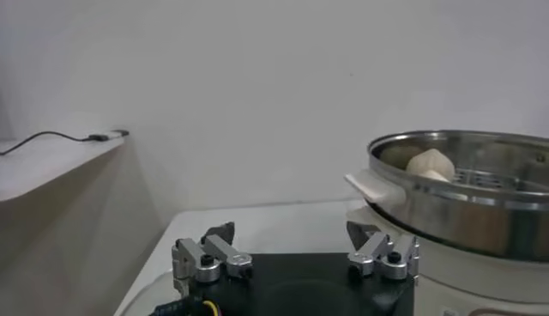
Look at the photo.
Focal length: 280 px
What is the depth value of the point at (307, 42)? The point at (307, 42) appears at a camera distance of 25.7 inches.
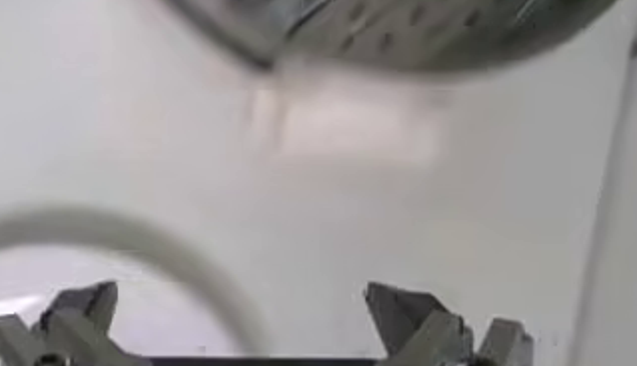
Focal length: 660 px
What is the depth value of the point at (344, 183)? The point at (344, 183) appears at a camera distance of 20.6 inches.
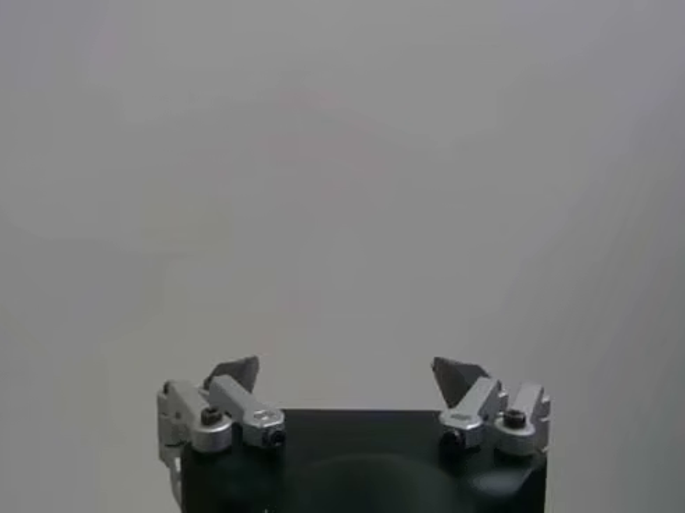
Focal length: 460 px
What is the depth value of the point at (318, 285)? The point at (318, 285) appears at a camera distance of 22.8 inches.
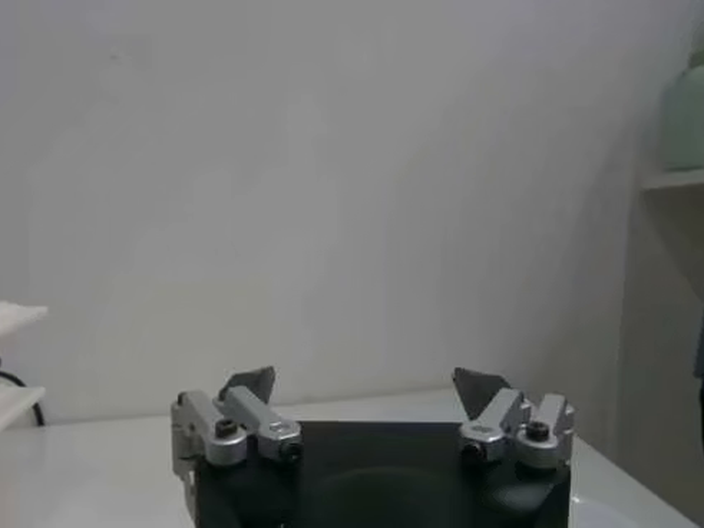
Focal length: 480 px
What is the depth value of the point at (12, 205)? The point at (12, 205) appears at a camera distance of 23.4 inches.
